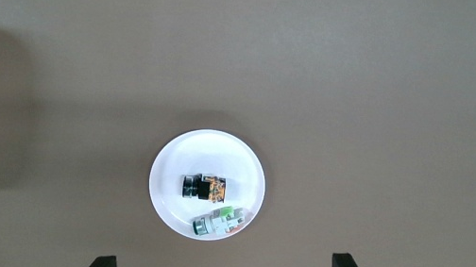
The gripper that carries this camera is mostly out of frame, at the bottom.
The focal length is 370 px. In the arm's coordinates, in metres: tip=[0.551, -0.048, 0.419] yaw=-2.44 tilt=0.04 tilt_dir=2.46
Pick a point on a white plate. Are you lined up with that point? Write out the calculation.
White plate: pixel (213, 153)
Spot straight below the gripper: (237, 125)
Error right in the image ~ -0.037 m
Error up in the image ~ -0.044 m
Image right, in the arm's axes = (cos(yaw), sin(yaw)) = (cos(-2.44), sin(-2.44)) = (-0.764, -0.645)
Image up, in the arm's axes = (-sin(yaw), cos(yaw)) = (0.645, -0.764)
Move = error right * image right + error up * image up = -0.037 * (-0.764, -0.645) + (-0.044) * (0.645, -0.764) = (0.000, 0.057) m
Target = tip + move = (0.551, -0.048) + (0.000, 0.057) = (0.551, 0.009) m
Distance to move = sqrt(0.000**2 + 0.057**2) = 0.057 m
Lined up (within 0.02 m)? 0.057 >= 0.02, so no
